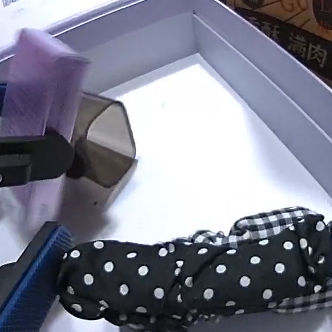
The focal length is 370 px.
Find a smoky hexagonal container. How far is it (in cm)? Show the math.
Position in the image: (104, 148)
Edge pixels: (97, 184), (113, 100)
Apparent span = sqrt((113 - 97)^2 + (184 - 100)^2) = 86 px
Real span: about 4.5 cm
Depth = focal length * real span / apparent span = 370 * 4.5 / 86 = 19.4 cm
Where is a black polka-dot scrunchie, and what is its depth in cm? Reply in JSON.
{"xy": [191, 283], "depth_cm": 9.7}
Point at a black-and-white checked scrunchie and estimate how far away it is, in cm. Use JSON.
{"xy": [269, 222], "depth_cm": 14.4}
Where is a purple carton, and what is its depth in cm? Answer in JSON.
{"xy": [41, 102], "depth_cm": 13.8}
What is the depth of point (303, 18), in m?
0.182
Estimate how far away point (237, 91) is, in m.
0.227
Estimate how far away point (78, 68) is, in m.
0.141
